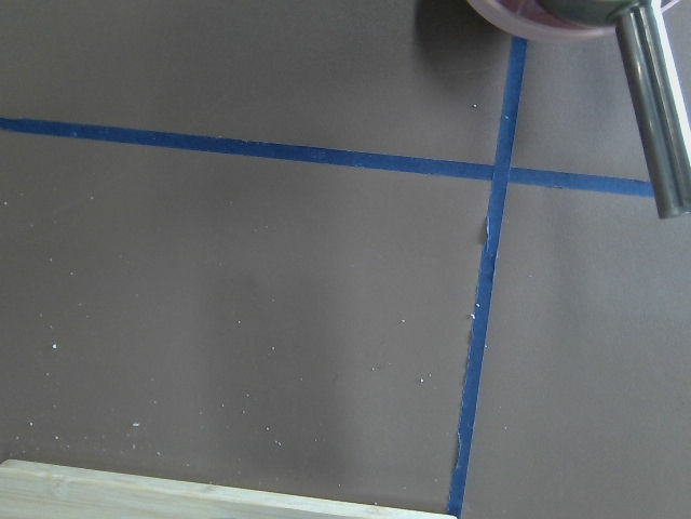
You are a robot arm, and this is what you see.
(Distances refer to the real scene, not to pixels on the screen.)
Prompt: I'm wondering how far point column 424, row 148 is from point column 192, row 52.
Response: approximately 16.8 centimetres

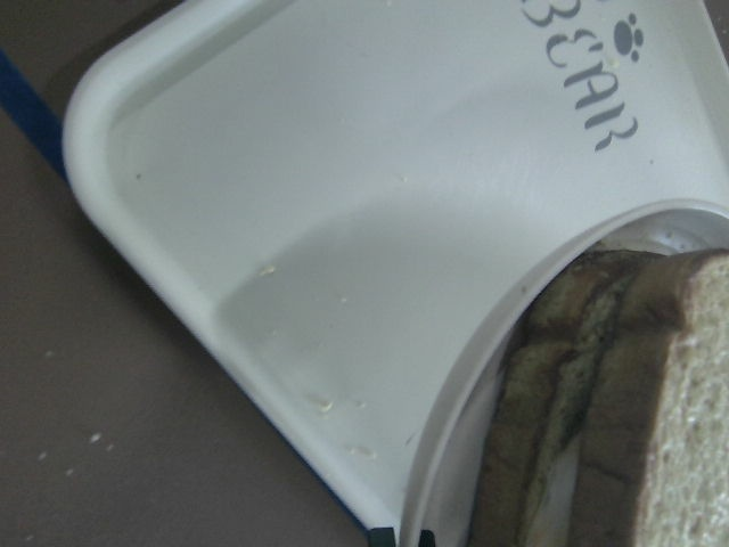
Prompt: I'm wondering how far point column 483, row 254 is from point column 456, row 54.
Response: approximately 8.1 centimetres

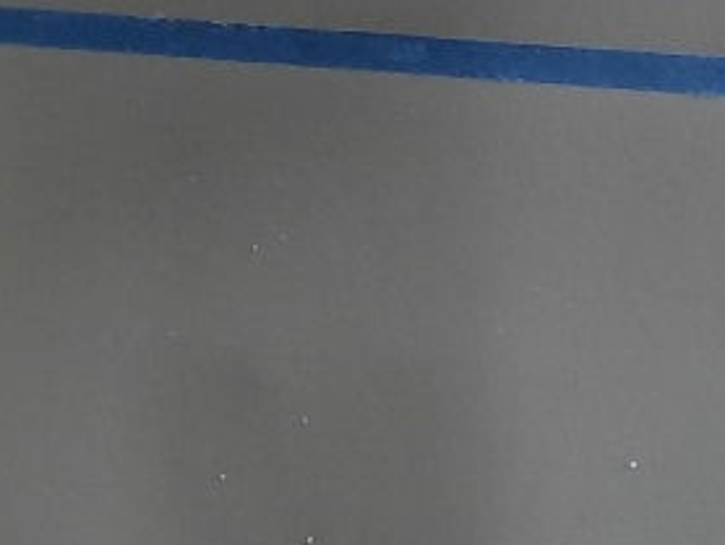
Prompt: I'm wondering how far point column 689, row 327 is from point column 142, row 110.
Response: approximately 15.9 centimetres

